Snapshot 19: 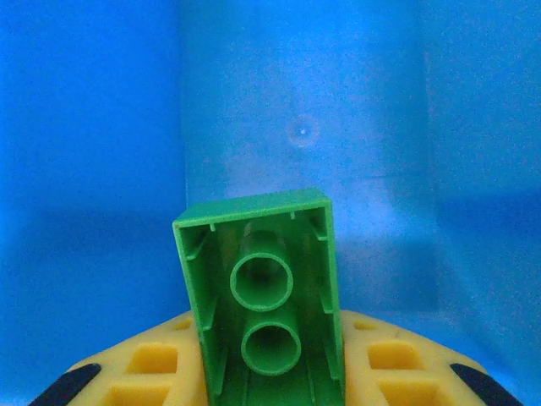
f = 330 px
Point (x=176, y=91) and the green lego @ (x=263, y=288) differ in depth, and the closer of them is the green lego @ (x=263, y=288).
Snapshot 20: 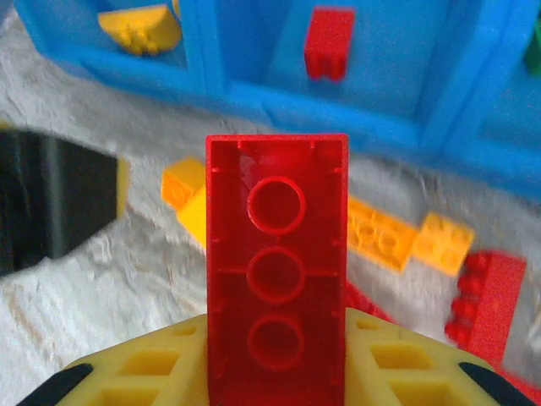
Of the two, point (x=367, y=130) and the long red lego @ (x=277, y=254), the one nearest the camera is the long red lego @ (x=277, y=254).
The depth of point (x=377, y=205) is 246 millimetres.
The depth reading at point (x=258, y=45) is 256 millimetres.
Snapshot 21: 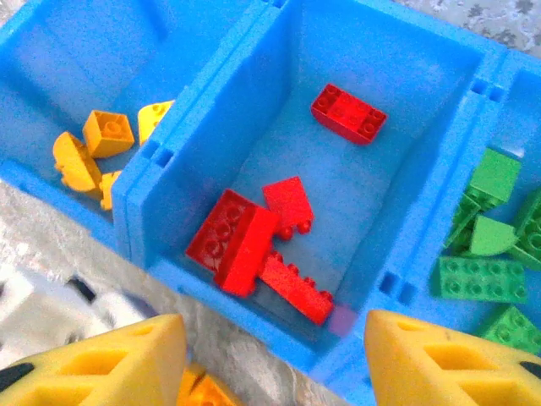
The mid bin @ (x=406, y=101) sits 277 millimetres from the camera.
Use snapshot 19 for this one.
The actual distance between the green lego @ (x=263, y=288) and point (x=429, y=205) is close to 111 millimetres.
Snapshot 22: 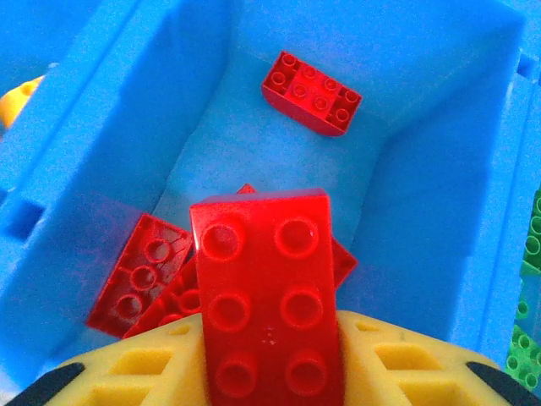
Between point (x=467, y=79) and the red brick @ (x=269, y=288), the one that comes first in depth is the red brick @ (x=269, y=288).
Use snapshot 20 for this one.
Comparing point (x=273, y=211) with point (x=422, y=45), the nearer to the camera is point (x=273, y=211).
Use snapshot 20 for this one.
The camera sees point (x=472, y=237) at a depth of 212 millimetres.
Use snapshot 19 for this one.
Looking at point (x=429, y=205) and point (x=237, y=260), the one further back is point (x=429, y=205).
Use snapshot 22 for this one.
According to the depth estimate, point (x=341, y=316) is 85 millimetres from the camera.
